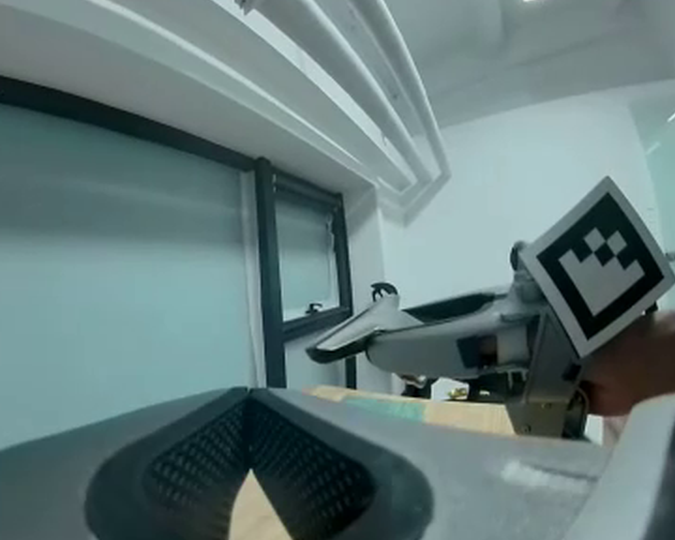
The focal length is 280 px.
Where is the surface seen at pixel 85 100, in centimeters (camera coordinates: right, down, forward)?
(-73.4, -53.2, 54.1)

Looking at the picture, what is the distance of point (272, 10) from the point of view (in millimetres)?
646

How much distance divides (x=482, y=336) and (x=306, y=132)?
1.24 m

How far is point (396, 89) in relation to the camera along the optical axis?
9.142 feet

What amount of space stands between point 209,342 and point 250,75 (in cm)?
107.4

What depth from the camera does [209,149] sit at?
102.3 centimetres

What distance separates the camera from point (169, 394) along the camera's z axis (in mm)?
853

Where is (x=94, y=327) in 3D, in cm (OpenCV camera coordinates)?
(-70.1, 19.2, 62.9)

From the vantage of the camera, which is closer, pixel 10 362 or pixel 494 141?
pixel 10 362

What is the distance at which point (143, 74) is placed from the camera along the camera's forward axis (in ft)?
1.77

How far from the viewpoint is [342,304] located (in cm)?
203.8

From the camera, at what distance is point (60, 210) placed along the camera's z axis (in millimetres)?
542

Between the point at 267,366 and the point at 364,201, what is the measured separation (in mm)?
1292

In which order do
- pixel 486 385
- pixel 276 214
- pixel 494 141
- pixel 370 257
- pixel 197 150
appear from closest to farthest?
pixel 197 150 → pixel 276 214 → pixel 486 385 → pixel 370 257 → pixel 494 141

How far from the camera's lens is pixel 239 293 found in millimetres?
1213

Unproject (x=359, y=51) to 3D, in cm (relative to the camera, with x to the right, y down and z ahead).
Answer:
(28.6, -175.8, 201.0)

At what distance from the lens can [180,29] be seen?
0.59 meters

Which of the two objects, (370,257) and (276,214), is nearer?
(276,214)

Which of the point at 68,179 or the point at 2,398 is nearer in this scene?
the point at 2,398

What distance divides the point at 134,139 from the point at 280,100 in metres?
0.64

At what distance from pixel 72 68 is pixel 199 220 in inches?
28.22

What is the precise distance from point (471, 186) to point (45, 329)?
303.7cm

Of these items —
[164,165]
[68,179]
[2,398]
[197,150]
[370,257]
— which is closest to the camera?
[2,398]
